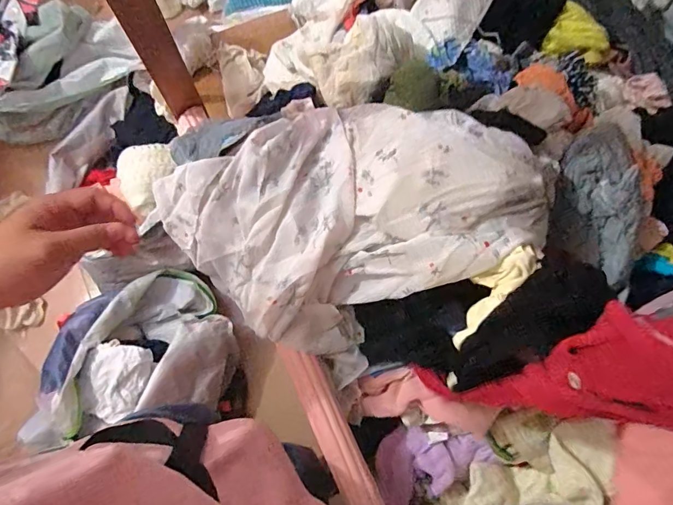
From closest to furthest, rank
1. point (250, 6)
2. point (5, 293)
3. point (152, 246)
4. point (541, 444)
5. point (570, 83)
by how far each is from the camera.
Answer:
point (5, 293) → point (541, 444) → point (570, 83) → point (152, 246) → point (250, 6)

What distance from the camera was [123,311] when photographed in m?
1.155

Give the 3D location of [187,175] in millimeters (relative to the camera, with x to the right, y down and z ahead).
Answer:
(-203, -106, 599)

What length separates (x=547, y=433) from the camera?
0.641 metres

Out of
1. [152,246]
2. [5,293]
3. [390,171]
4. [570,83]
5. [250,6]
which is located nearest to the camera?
[5,293]

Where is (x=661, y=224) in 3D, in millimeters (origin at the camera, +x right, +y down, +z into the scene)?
(542, -47, 718)

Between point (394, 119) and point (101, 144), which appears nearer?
point (394, 119)

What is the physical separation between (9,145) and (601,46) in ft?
5.797

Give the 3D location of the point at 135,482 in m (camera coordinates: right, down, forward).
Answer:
(-0.151, 0.173, 0.332)

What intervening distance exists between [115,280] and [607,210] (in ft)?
4.023

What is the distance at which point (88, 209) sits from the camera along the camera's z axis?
0.387 meters

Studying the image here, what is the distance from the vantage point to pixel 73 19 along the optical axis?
4.808ft

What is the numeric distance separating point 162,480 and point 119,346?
2.760ft

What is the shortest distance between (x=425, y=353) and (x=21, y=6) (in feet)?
5.651

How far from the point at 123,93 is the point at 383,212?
43.54 inches

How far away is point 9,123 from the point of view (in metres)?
1.462

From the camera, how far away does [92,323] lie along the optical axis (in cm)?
109.5

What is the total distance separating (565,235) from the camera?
2.303ft

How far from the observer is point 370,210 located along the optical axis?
1.874 ft

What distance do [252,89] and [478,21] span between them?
0.489 m

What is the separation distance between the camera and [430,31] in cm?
84.8

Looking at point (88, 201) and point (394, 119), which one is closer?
point (88, 201)
